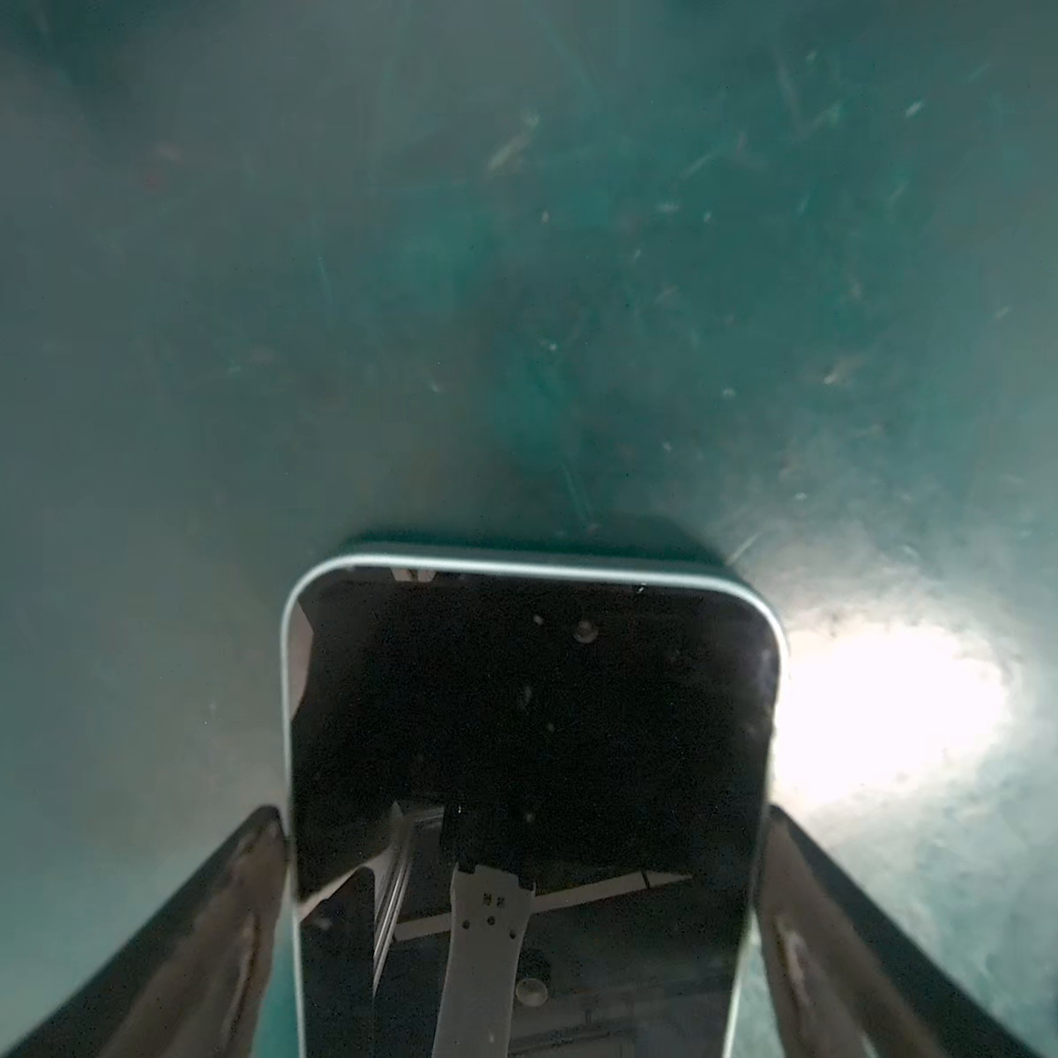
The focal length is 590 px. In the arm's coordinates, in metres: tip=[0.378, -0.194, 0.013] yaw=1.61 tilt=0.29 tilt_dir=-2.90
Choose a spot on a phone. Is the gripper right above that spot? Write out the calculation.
Phone: pixel (528, 714)
Where the gripper would land: (506, 851)
Error right in the image: about 0.004 m
Error up in the image: about 0.022 m
Image right, in the arm's axes = (cos(yaw), sin(yaw)) = (cos(1.61), sin(1.61)) = (-0.039, 0.999)
Image up, in the arm's axes = (-sin(yaw), cos(yaw)) = (-0.999, -0.039)
Move = error right * image right + error up * image up = 0.004 * (-0.039, 0.999) + 0.022 * (-0.999, -0.039) = (-0.022, 0.003) m
Target = tip + move = (0.378, -0.194) + (-0.022, 0.003) = (0.356, -0.191) m
Length of the move = sqrt((-0.022)^2 + 0.003^2) = 0.022 m
Lined up (within 0.02 m)? 0.022 >= 0.02, so no
